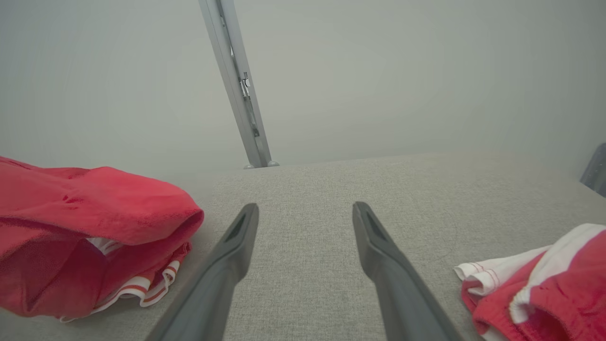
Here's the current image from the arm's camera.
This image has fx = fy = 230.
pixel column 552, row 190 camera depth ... 27 cm
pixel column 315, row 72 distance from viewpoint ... 59 cm
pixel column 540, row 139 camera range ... 61 cm
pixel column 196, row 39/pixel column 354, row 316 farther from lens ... Pixel column 196, row 39
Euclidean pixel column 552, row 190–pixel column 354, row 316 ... 30 cm
